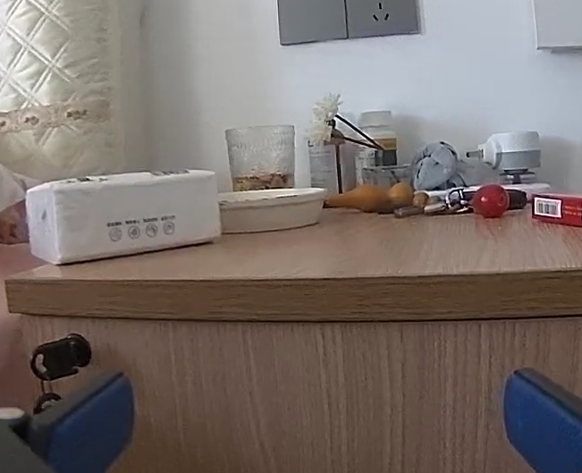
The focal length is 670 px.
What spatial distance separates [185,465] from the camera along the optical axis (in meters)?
0.416

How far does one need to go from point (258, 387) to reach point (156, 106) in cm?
57.3

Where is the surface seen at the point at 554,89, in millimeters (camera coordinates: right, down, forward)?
(315, -175, 740)

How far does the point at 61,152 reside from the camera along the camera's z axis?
0.760 meters

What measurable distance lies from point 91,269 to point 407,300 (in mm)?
216

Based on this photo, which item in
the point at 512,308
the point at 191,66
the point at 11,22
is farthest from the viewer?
the point at 191,66

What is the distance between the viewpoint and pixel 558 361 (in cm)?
33.9

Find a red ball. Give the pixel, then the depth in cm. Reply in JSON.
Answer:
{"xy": [492, 200], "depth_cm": 55.9}

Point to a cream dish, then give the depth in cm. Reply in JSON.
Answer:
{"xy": [272, 207], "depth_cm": 58.3}

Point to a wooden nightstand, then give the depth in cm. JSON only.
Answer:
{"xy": [327, 275], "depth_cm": 36.6}

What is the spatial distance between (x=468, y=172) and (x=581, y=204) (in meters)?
0.262

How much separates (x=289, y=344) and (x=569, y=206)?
241 millimetres

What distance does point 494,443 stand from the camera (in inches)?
14.00

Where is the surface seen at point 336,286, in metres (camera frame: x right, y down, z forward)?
(0.025, 0.027, 0.360)

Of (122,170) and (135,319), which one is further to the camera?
(122,170)

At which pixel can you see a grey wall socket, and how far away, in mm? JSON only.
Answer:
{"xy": [357, 4], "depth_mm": 786}

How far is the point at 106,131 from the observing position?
0.774 metres

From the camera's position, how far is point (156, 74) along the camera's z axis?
867mm

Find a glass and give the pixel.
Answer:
[259, 156]

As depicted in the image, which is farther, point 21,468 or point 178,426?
point 178,426

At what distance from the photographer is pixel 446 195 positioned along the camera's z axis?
2.063 ft

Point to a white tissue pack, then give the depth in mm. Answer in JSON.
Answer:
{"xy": [122, 215], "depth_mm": 482}

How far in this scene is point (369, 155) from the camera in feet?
2.451
